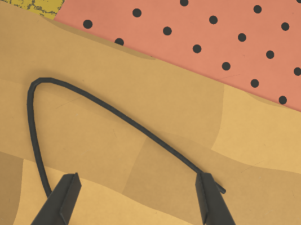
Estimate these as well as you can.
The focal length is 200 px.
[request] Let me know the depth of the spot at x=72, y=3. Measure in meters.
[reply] 0.163 meters
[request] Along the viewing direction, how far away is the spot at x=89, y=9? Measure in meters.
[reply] 0.163 meters
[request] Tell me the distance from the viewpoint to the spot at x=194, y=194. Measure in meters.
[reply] 0.167 meters
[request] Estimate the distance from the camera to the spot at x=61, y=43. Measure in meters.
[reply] 0.161 meters
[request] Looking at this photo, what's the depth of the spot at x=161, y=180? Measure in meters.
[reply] 0.165 meters
